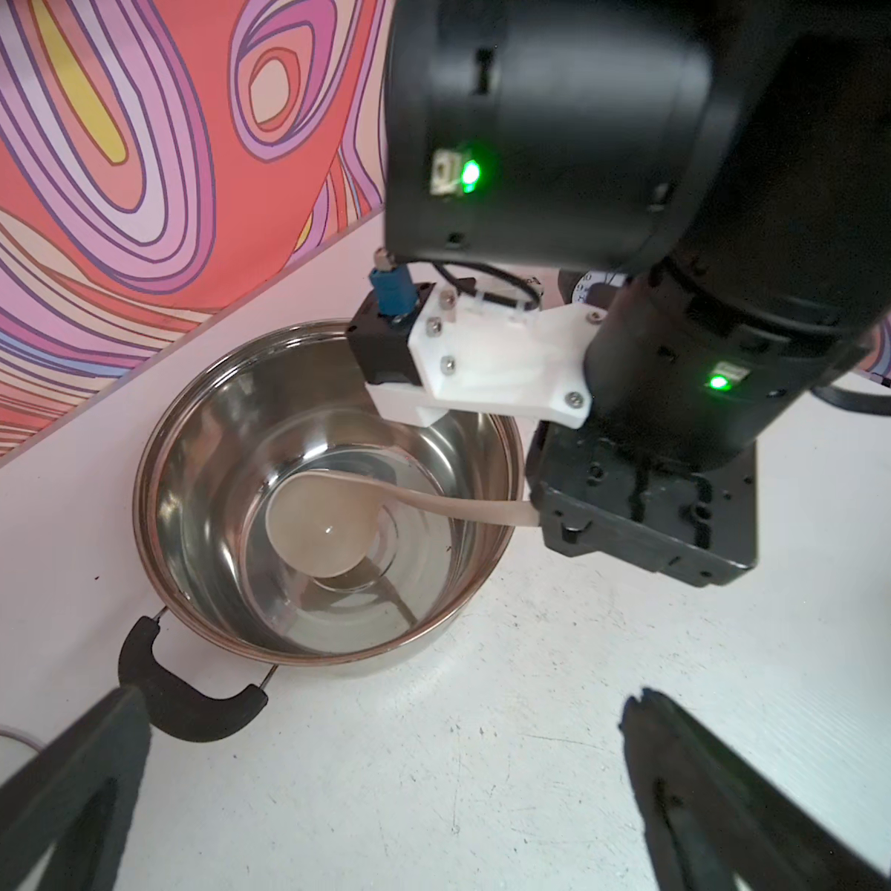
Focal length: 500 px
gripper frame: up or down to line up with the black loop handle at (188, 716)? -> down
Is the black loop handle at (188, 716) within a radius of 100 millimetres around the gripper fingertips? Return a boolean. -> False
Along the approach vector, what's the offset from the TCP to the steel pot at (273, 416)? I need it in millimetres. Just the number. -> 324
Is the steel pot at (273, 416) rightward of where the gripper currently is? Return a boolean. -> False
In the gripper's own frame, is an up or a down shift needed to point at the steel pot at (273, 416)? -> down
